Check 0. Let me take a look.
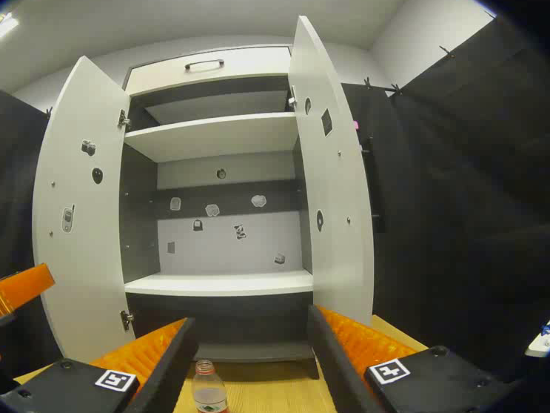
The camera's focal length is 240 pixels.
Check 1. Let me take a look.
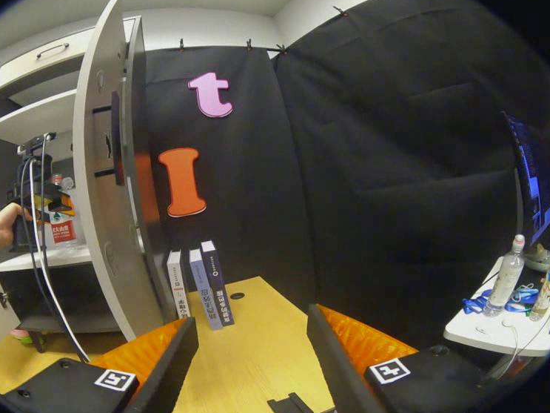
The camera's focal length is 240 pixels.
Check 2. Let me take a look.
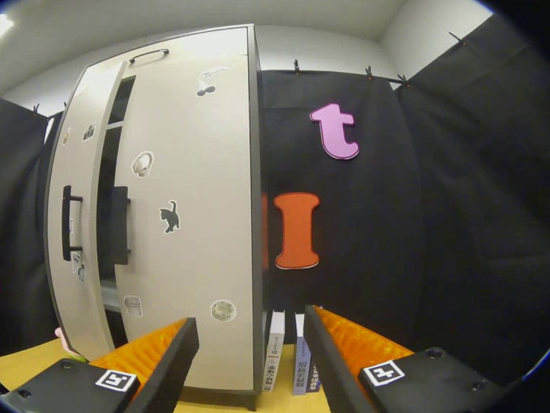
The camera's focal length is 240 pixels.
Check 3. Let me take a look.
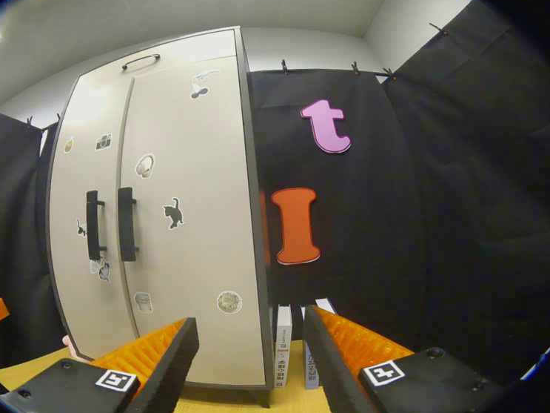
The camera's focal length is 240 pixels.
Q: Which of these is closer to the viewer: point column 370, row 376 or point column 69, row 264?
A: That's point column 370, row 376.
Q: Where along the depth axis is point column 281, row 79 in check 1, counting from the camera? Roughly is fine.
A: That's 113cm.
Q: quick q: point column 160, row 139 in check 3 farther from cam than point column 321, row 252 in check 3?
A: no
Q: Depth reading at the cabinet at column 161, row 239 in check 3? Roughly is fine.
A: Estimated at 40cm.
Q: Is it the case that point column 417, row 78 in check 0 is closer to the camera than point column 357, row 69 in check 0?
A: yes
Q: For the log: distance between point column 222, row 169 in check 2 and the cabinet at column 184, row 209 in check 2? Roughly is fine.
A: It comes to 11cm.
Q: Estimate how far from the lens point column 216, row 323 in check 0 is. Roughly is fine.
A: That's 71cm.
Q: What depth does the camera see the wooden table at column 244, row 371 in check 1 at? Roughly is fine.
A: 43cm.
